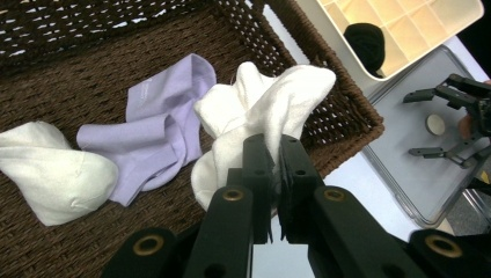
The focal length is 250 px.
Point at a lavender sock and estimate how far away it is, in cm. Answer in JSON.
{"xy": [156, 129], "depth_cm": 24.3}
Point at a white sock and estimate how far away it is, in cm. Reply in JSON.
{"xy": [261, 110], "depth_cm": 12.3}
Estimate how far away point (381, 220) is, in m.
0.34
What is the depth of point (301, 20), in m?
0.23
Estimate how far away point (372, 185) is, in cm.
35.0
